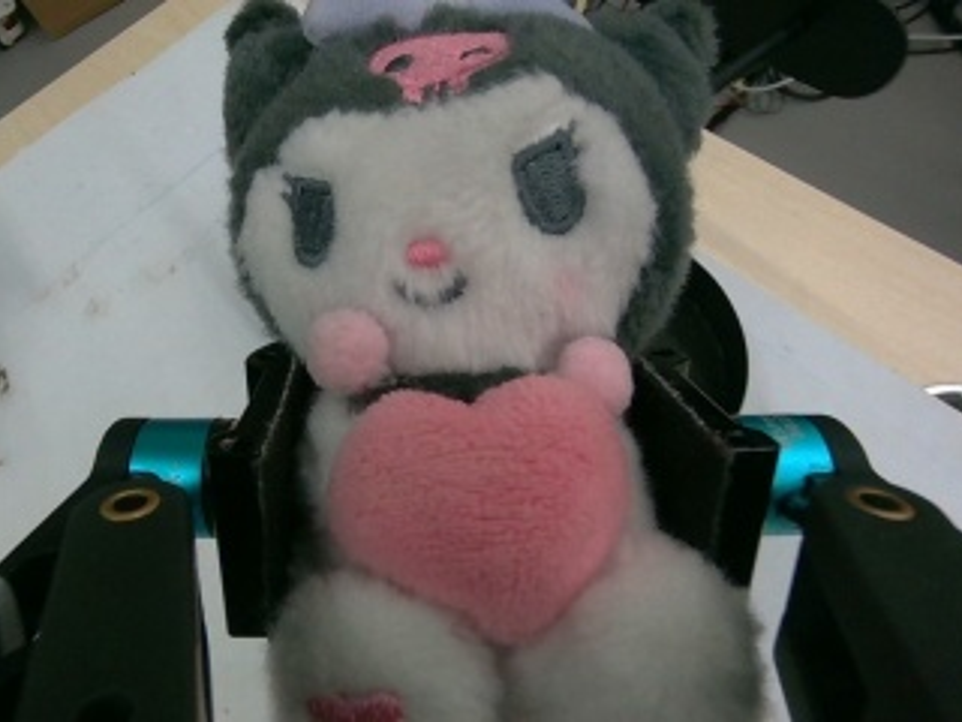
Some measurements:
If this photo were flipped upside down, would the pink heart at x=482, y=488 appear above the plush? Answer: yes
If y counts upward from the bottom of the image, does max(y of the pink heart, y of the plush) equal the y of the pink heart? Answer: no
